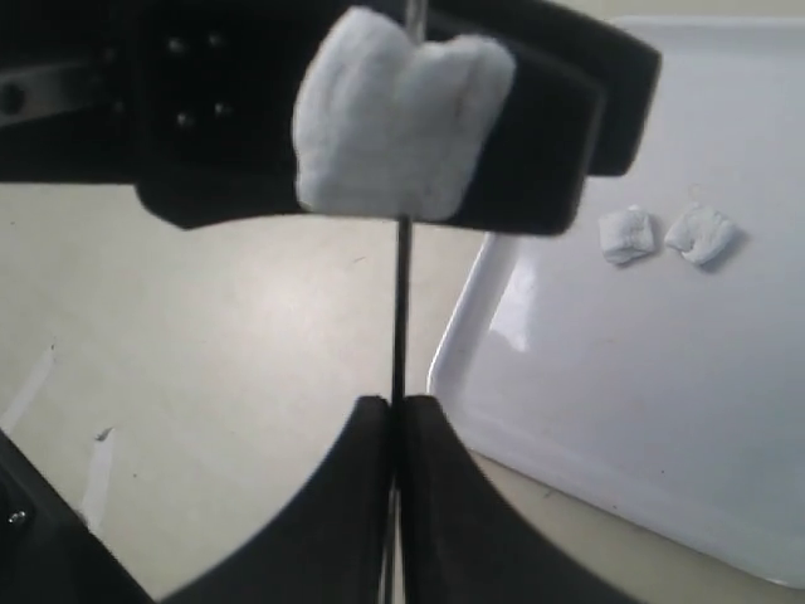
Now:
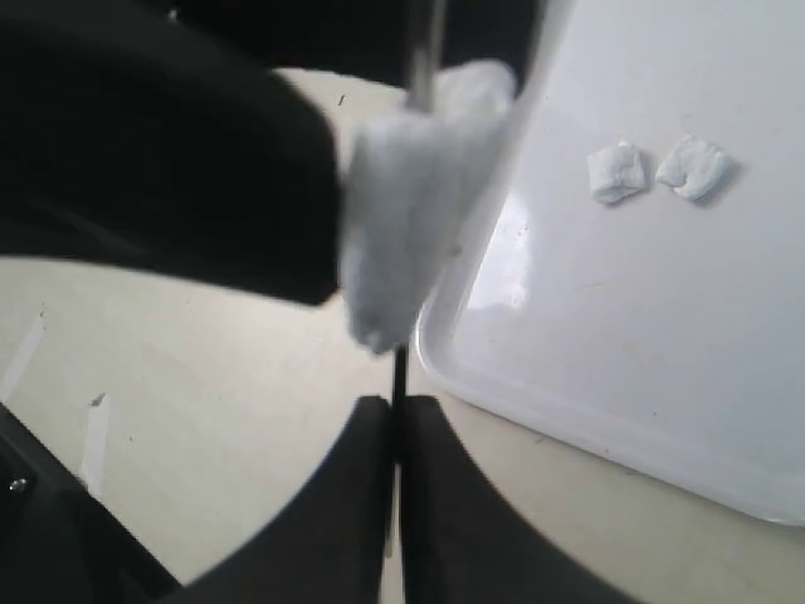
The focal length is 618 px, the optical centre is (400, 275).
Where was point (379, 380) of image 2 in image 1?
hidden
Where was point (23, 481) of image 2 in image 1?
[22, 514]
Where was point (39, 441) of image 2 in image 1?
[41, 473]
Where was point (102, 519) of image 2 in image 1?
[101, 556]
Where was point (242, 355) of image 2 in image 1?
[252, 395]
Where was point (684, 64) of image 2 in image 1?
[692, 138]
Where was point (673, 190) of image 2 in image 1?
[681, 255]
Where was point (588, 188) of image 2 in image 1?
[599, 248]
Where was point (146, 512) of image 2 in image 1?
[146, 551]
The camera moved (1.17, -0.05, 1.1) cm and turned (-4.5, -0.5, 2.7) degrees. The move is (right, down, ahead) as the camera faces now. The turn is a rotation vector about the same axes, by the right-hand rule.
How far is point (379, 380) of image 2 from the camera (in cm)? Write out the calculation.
Match in image 1: hidden, so can't triangulate
Estimated depth ≈ 33.3 cm
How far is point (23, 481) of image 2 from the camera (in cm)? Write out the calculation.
Match in image 1: (22, 514)
Lens distortion: small
Corrected for the turn = (22, 514) rotated by (4.5, 0.5, -2.7) degrees = (50, 475)
Shift in x = 50 - 23 = 27 px
Pixels from centre = 50 - 400 = -350 px
Depth = (focal length · move right - pixels from centre · move ahead) / shift = (618 · 1.17 - (-350) · 1.1) / 27 = (723.06 - (-385)) / 27 = 1108.06 / 27 = 41.0 cm
